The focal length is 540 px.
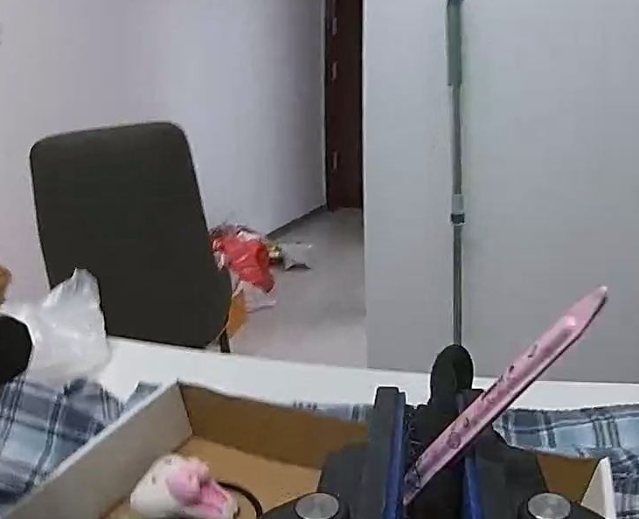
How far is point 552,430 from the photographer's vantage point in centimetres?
30.2

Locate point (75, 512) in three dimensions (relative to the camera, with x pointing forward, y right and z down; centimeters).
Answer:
(22.7, -12.7, 12.2)

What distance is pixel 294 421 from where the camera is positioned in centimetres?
27.6

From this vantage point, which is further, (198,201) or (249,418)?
(198,201)

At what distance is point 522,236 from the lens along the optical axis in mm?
1234

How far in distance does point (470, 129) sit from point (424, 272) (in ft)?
1.26

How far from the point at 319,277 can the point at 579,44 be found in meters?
2.02

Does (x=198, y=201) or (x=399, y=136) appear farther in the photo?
(x=399, y=136)

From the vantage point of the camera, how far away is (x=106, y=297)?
103.4cm

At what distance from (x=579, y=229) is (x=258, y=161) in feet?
8.04

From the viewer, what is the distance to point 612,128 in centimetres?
108.0

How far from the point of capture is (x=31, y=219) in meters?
1.81

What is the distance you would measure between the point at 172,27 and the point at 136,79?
378 millimetres

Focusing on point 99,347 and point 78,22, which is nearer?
point 99,347

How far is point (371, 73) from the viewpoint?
4.210 ft

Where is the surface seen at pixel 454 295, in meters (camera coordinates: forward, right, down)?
(1.323, 0.340, 0.092)

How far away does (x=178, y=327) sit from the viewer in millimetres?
1127

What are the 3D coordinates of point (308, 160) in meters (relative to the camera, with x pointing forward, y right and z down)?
(4.005, -0.096, -0.742)

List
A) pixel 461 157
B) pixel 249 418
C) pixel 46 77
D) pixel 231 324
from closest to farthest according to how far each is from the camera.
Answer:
pixel 249 418, pixel 461 157, pixel 46 77, pixel 231 324

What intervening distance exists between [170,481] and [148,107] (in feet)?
7.83

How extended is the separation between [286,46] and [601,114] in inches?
110.87

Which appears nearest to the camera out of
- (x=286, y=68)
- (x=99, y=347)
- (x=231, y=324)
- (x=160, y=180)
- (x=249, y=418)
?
(x=249, y=418)

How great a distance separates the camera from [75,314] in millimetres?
437
